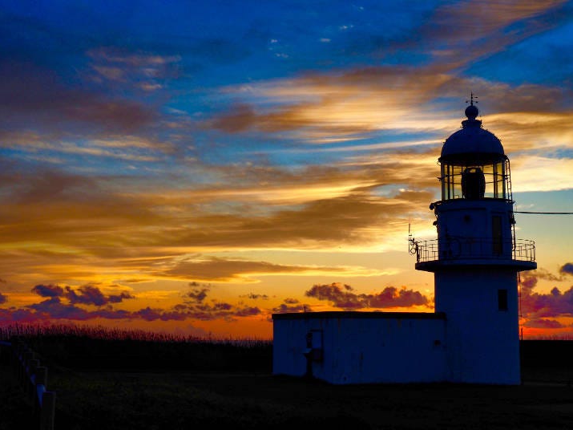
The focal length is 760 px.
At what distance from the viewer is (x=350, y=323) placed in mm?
29595

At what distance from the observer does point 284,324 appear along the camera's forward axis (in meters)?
33.7

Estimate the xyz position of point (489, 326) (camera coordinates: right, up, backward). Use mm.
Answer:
(8330, -4560, -31364)

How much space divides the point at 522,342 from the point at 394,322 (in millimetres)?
31431

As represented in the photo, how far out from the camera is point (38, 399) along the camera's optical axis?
39.0 ft

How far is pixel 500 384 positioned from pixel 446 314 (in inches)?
139

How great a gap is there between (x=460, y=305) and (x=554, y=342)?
107ft

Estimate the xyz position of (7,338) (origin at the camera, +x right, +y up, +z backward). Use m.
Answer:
(-13.66, -6.02, -37.37)

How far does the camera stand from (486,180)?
106 feet

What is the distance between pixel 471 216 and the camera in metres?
31.7

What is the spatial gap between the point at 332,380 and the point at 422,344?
4.42 metres

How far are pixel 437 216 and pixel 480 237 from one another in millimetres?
2154

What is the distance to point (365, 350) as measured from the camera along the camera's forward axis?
29.7 m

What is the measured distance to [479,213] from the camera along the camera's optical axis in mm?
31645

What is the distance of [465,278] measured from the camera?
3166 cm

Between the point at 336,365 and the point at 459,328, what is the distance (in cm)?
595

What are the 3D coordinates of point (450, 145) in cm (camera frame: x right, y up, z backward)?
(691, 291, -3210)

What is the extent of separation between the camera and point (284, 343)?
3341 cm
